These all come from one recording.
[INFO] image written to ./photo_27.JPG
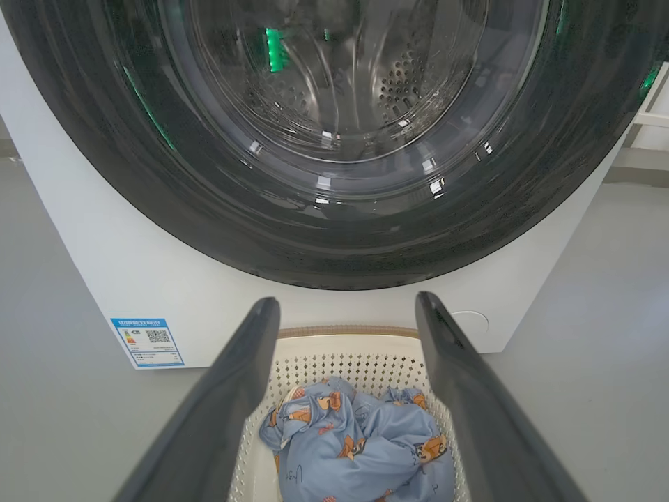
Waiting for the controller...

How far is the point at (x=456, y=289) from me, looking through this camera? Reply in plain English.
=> 17.5in.
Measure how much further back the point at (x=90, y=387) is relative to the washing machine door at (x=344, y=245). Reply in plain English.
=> Looks like 6.0in.
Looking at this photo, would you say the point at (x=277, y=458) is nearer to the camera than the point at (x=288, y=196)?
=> No.
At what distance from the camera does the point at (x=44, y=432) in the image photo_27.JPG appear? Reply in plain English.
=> The depth is 17.7in.
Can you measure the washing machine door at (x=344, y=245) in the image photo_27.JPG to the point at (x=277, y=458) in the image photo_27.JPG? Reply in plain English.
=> The distance is about 11.0in.
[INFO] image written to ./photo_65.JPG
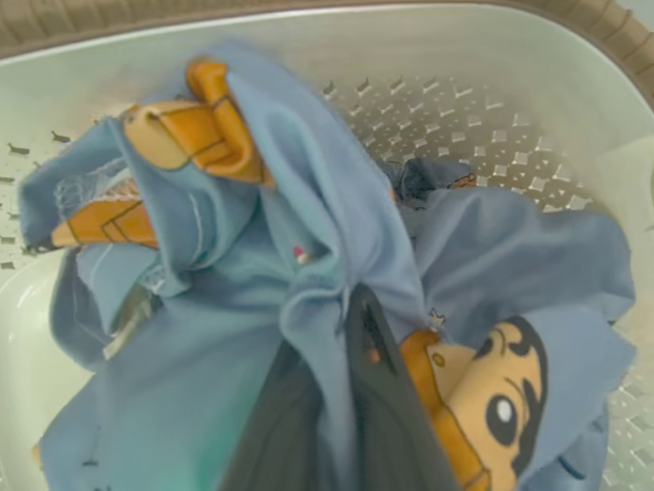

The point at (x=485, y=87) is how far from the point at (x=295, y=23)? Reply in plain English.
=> 2.6in or so.
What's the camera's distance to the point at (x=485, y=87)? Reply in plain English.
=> Somewhere near 5.9in.
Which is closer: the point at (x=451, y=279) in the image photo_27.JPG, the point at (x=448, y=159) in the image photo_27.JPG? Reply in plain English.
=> The closer one is the point at (x=448, y=159) in the image photo_27.JPG.
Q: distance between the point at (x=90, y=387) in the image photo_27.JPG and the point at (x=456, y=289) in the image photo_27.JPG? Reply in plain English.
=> Roughly 20.7in in a straight line.
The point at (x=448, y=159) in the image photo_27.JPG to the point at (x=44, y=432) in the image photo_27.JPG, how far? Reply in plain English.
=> It's about 23.4in.
